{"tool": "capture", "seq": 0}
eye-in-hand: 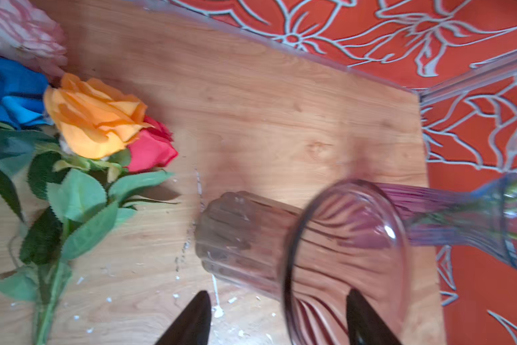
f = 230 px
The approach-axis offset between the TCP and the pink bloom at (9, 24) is 14.2cm.
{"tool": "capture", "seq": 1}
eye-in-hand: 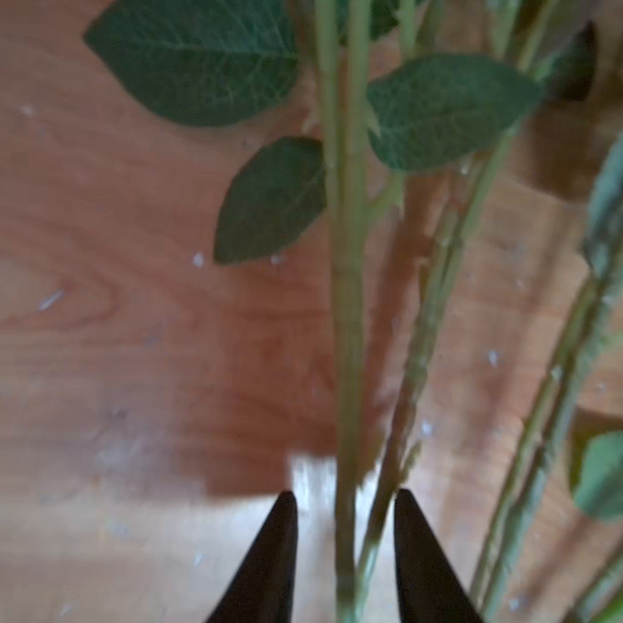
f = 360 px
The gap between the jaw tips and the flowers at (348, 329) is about 4.5cm.
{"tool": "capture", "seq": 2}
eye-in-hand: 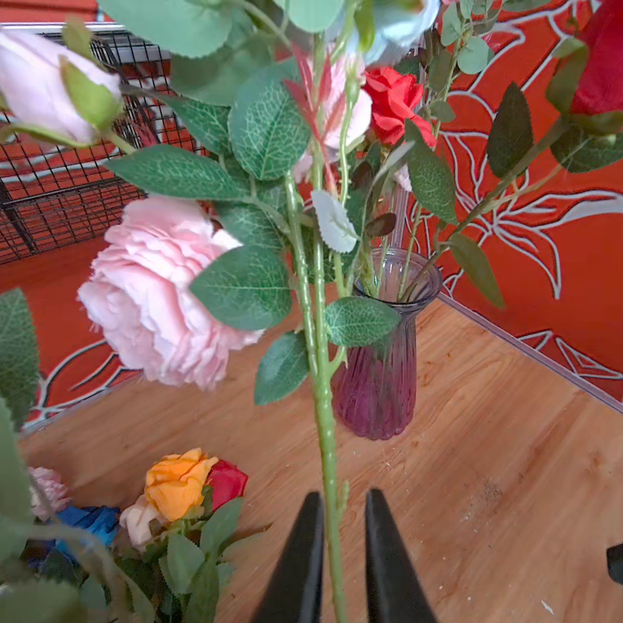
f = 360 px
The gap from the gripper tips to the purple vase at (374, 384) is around 32.4cm.
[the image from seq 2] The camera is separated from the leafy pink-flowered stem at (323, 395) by 14.3cm.
